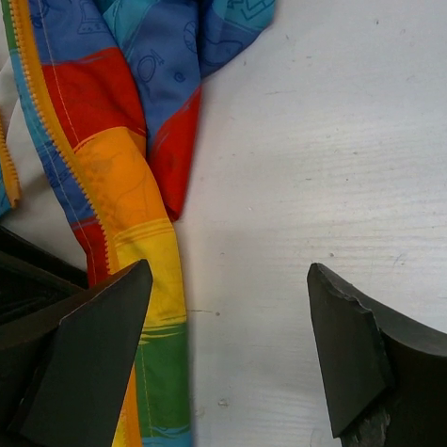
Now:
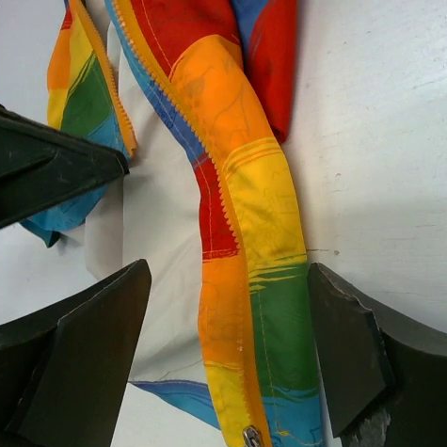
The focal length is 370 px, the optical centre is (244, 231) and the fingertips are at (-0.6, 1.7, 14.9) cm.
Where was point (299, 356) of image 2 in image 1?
[176, 399]
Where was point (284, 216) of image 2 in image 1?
[171, 285]
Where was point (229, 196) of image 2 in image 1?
[116, 261]
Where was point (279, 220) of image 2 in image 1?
[166, 288]
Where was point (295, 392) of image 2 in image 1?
[172, 430]
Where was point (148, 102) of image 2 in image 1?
[38, 158]
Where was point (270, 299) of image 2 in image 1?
[153, 353]
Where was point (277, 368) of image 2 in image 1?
[156, 411]
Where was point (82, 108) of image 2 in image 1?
out of view
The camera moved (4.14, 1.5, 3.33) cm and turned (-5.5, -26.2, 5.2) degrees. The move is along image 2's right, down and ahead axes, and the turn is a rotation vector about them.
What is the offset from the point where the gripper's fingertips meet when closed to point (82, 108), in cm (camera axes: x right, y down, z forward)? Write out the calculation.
In image 1: out of view, so can't triangulate
Estimated depth ~ 26.8 cm
Right of the camera ~ -11.9 cm
Down from the camera ~ -9.0 cm
Offset = (right, down, depth) - fingertips = (-11.9, -9.0, 26.8) - (-0.6, 1.7, 14.9) = (-11.3, -10.7, 11.9) cm
Between the fingers? no
